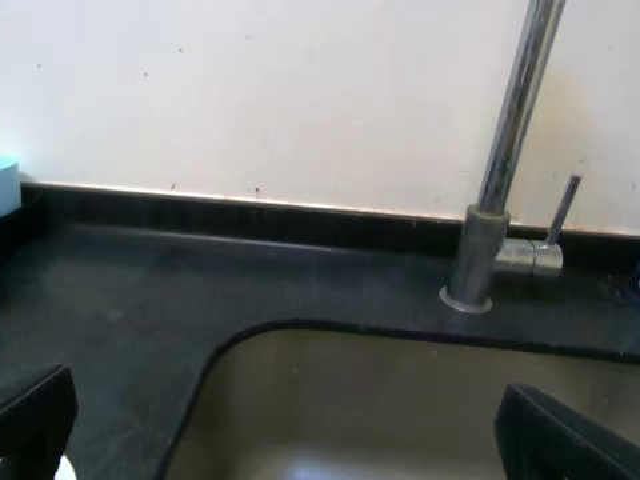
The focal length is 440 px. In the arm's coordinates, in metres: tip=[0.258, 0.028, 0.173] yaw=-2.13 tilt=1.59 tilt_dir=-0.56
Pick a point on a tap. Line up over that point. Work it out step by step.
Tap: pixel (502, 174)
Spot straight below the gripper: below the image
Gap right in the image: about 0.173 m
Gap up in the image: about 0.276 m
Image right, in the arm's axes = (cos(yaw), sin(yaw)) = (cos(-2.13), sin(-2.13)) = (-0.531, -0.848)
Image up, in the arm's axes = (-sin(yaw), cos(yaw)) = (0.848, -0.531)
Move = gap right * image right + gap up * image up = 0.173 * (-0.531, -0.848) + 0.276 * (0.848, -0.531) = (0.142, -0.293) m
Goal = tip + move = (0.258, 0.028) + (0.142, -0.293) = (0.400, -0.265) m
Distance to move = sqrt(0.142^2 + (-0.293)^2) = 0.326 m
Lined up to begin with (within 0.02 m)? 0.326 >= 0.02, so no
